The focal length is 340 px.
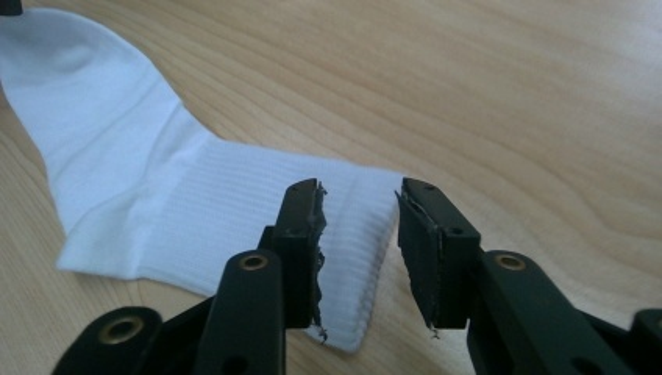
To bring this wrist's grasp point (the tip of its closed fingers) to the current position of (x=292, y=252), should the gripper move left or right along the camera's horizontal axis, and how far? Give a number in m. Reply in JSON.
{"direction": "left", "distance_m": 0.017}

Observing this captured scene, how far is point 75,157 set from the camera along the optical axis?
18.5 centimetres

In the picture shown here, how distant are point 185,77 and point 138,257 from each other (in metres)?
0.113

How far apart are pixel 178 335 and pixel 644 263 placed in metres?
0.146

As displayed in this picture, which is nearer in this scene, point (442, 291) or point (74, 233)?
point (442, 291)

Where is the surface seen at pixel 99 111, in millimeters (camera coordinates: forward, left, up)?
(200, 138, 45)

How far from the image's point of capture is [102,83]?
212 millimetres

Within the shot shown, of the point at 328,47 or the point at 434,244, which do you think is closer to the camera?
the point at 434,244

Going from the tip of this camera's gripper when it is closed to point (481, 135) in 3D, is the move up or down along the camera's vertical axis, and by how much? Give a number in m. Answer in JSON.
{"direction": "up", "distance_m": 0.030}

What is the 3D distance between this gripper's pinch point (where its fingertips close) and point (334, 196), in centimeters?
3.8

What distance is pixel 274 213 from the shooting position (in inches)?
5.90

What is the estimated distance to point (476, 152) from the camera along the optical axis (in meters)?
0.147

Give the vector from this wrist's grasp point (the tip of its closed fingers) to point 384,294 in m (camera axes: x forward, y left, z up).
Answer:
(0.015, -0.012, -0.034)

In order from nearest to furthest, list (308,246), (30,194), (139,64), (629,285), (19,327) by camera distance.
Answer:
(308,246), (629,285), (19,327), (30,194), (139,64)

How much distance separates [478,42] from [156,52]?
0.199 metres

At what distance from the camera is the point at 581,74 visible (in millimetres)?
156

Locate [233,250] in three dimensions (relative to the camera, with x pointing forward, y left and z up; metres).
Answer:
(0.144, 0.041, -0.027)

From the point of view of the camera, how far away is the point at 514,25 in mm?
178

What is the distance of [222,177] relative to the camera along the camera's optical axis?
16.4cm

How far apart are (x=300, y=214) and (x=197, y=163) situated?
10.8 centimetres

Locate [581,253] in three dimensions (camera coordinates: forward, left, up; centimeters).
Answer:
(12.1, -9.0, -2.4)

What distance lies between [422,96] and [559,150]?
2.52 inches

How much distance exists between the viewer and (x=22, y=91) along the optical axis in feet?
0.707

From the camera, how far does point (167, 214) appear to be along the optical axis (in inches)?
6.18

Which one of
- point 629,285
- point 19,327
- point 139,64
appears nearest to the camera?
point 629,285

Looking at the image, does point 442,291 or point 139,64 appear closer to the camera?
point 442,291

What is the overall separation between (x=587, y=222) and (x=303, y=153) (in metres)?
0.119
